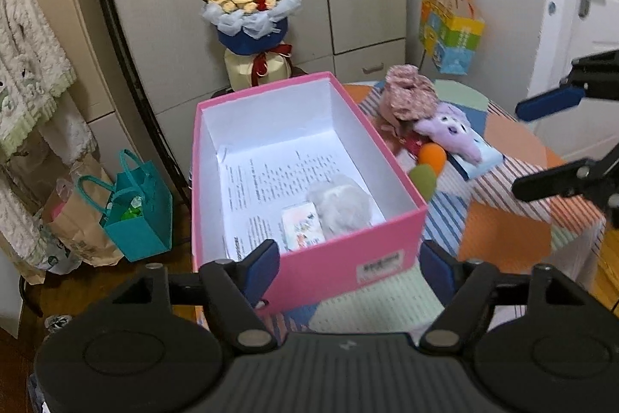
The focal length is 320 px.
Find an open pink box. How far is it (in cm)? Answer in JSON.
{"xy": [351, 249], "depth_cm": 26.2}
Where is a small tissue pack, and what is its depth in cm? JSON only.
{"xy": [302, 226], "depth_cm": 36.2}
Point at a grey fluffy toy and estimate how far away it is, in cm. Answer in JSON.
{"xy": [343, 207], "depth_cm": 35.5}
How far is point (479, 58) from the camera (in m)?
0.920
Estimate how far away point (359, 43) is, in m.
1.193
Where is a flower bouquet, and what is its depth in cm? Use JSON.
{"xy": [253, 18], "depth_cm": 69.5}
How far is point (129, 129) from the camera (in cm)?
105.5
